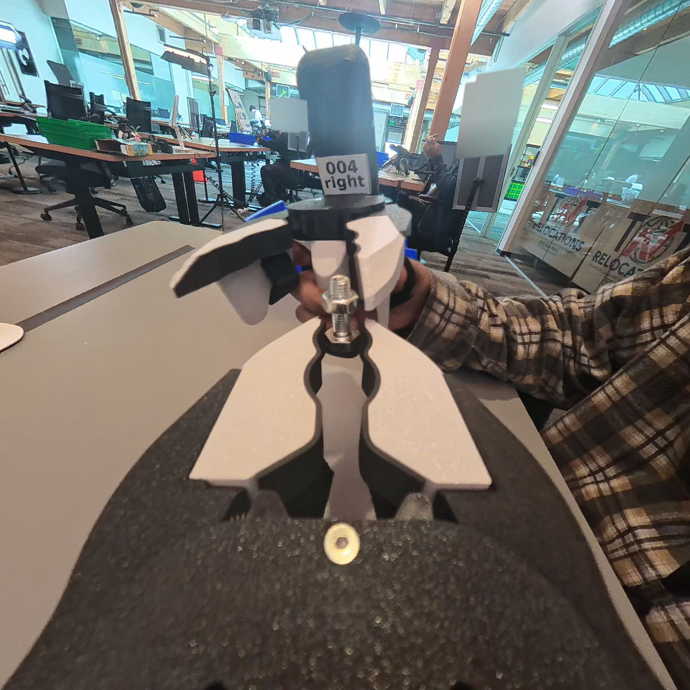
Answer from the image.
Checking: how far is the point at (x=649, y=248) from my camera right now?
Maybe 210.2 cm.
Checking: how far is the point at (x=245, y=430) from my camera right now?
Maybe 7.3 cm.
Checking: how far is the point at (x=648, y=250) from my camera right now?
Maybe 209.9 cm.
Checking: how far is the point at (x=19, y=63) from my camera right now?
Maybe 397.5 cm.
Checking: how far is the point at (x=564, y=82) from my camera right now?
Maybe 364.0 cm.
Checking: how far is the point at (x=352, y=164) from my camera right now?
Maybe 20.7 cm.
